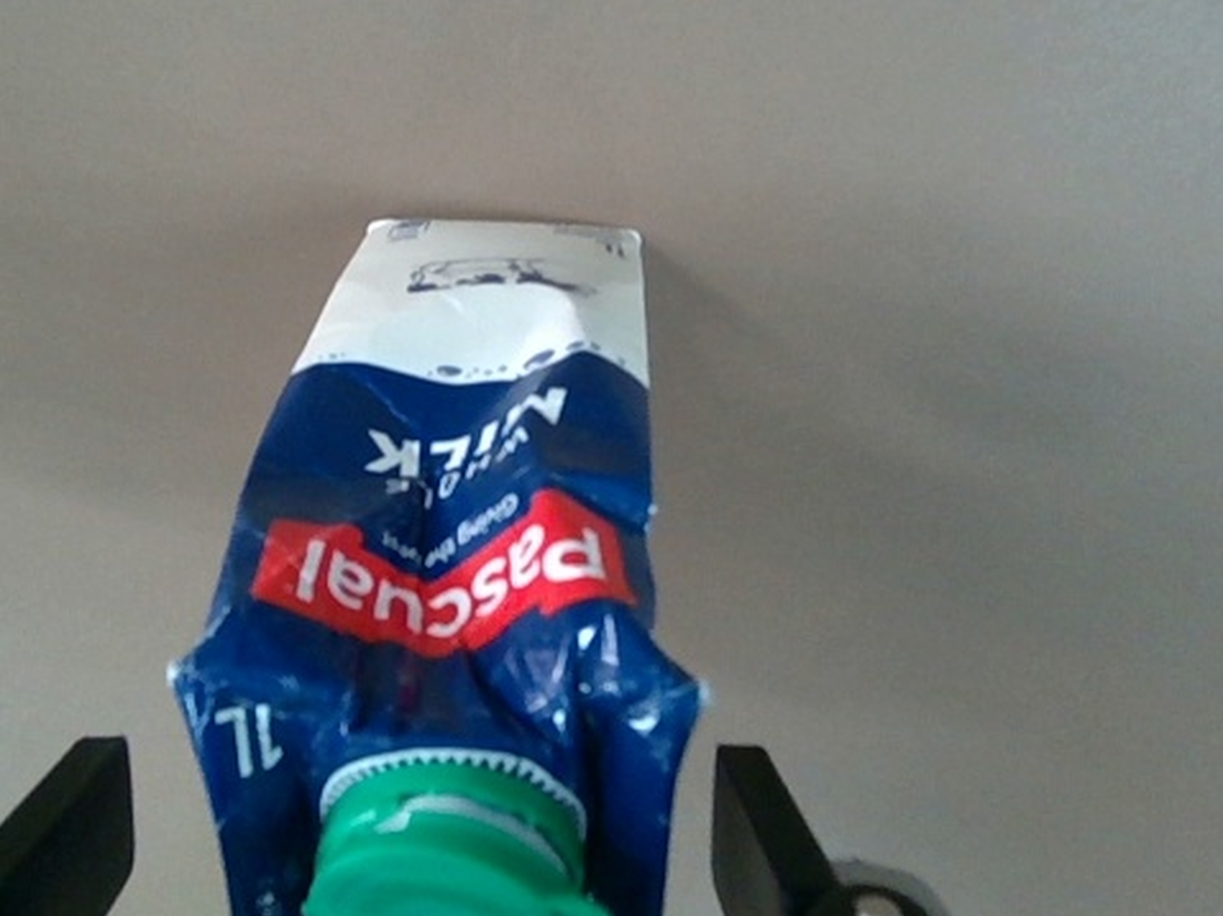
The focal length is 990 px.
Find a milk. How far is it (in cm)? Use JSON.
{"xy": [454, 561], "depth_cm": 13.5}
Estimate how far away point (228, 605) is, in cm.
11.4
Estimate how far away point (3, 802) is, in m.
0.378
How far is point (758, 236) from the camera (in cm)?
26.5
